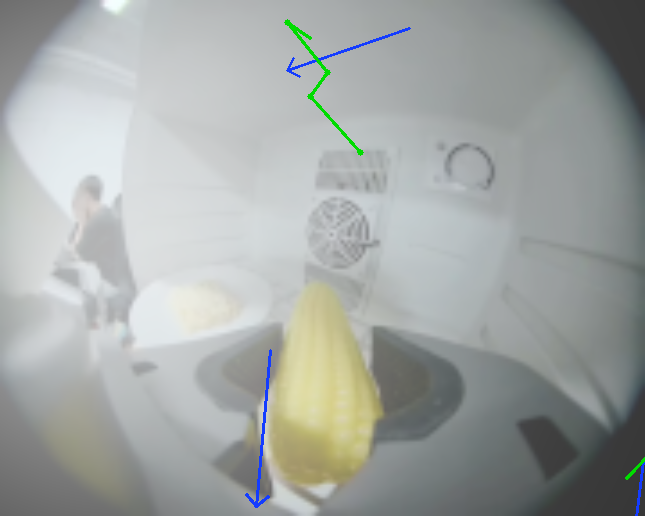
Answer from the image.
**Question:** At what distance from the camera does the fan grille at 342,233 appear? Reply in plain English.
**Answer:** It's about 16cm away.

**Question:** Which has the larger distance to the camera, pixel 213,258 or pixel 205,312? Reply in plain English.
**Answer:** Pixel 213,258 lies farther out.

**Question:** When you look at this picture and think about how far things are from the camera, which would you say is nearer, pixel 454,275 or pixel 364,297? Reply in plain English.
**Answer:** That's pixel 454,275.

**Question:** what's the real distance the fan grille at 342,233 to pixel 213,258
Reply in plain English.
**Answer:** Looks like 21cm.

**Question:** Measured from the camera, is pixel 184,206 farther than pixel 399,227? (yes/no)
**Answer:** yes

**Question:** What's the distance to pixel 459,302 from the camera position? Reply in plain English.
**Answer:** 11cm from the camera.

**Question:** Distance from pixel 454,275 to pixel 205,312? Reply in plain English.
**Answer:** I'd say 22cm.

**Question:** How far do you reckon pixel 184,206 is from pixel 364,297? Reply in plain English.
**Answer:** About 27cm.

